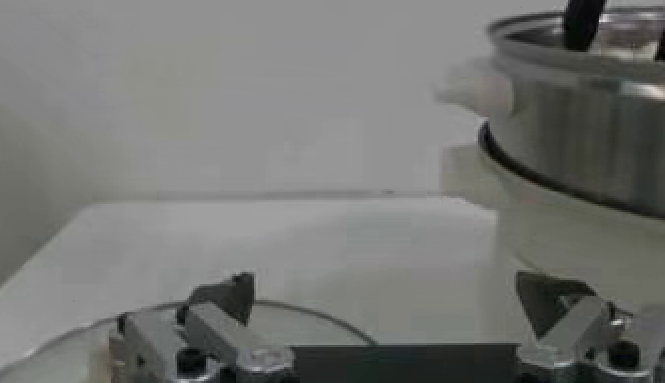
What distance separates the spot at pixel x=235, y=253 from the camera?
About 63.4 cm.

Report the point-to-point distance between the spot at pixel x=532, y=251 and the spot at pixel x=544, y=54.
About 10.9 cm.

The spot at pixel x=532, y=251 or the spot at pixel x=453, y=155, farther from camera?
The spot at pixel x=453, y=155.

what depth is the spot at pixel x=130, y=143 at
About 75.9 cm.

